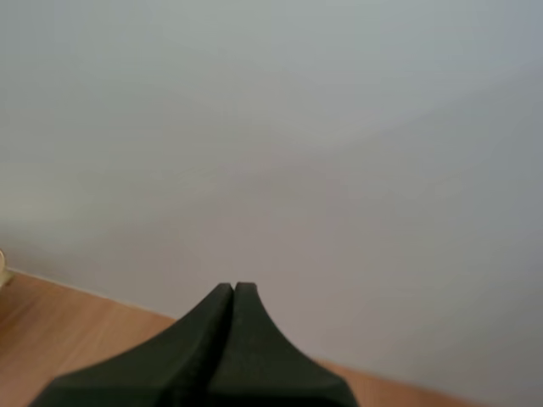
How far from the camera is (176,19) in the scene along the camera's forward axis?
0.316 metres

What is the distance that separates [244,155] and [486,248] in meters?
0.300

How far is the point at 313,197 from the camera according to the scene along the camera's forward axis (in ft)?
1.253

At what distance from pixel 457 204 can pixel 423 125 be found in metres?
0.100

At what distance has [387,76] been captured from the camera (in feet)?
1.035

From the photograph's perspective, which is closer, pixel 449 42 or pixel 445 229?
pixel 449 42

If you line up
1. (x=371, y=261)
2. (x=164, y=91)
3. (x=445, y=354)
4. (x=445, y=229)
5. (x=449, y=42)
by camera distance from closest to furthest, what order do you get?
(x=449, y=42)
(x=164, y=91)
(x=445, y=229)
(x=371, y=261)
(x=445, y=354)

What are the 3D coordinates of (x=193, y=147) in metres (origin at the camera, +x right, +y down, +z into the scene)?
(-0.092, -0.067, 0.375)

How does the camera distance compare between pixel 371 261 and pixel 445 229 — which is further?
pixel 371 261

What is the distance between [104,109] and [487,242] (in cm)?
46.3

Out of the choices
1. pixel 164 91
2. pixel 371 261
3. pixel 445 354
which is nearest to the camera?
pixel 164 91

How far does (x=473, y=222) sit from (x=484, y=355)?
21.8cm

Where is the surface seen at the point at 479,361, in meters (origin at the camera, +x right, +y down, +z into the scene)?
(0.291, 0.219, 0.459)

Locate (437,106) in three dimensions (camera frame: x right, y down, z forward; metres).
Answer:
(0.161, -0.099, 0.322)

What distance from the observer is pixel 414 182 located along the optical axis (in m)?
0.358

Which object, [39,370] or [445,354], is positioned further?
[445,354]

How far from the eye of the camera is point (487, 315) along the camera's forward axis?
422 mm

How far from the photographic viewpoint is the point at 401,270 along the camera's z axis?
0.409 m

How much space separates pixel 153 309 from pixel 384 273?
1.136ft

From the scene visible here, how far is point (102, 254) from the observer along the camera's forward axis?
0.472 meters

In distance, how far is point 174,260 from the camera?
456 mm

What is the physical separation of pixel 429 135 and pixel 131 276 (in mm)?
436

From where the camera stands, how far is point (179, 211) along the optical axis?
1.370ft
